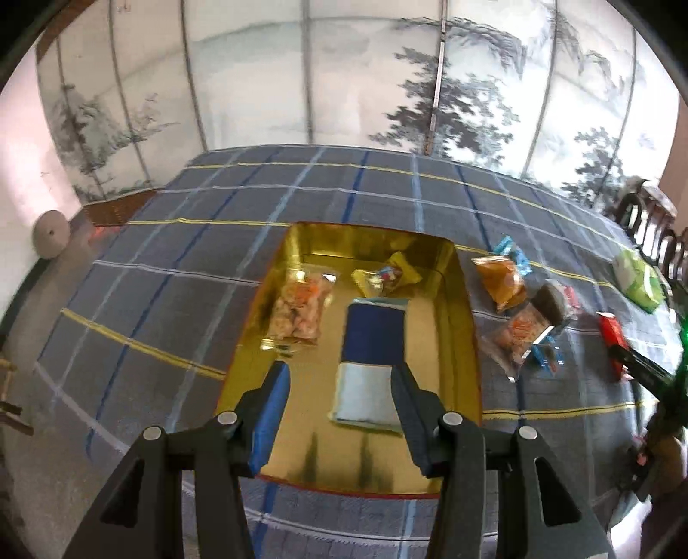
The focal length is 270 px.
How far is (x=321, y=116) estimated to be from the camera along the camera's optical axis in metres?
0.889

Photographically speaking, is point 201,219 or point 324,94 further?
point 324,94

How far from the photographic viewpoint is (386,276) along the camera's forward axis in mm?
259

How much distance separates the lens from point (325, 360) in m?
0.228

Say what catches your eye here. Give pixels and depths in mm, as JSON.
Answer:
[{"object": "open gold tin", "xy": [455, 310], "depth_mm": 230}, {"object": "orange snack bag", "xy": [300, 310], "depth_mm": 235}, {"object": "yellow candy", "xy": [384, 275], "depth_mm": 260}, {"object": "blue-and-white packet", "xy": [374, 344], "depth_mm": 216}]

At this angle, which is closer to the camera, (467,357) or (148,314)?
(467,357)

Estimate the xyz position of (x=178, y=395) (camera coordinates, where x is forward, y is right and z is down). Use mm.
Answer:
(199, -149, 91)

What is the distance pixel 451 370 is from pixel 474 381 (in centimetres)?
4.4

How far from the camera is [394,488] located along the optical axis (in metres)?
0.157

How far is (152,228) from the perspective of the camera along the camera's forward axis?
1.197 feet

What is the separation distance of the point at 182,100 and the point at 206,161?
2.230 feet

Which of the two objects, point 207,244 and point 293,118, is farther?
point 293,118

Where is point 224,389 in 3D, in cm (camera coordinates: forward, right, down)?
(15.9, -7.7, 6.3)

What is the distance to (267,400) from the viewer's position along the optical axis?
0.086m

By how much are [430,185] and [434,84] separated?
639 mm

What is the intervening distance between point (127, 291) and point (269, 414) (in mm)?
334

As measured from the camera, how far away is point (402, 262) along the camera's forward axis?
272 millimetres

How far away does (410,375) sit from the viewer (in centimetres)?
9.9
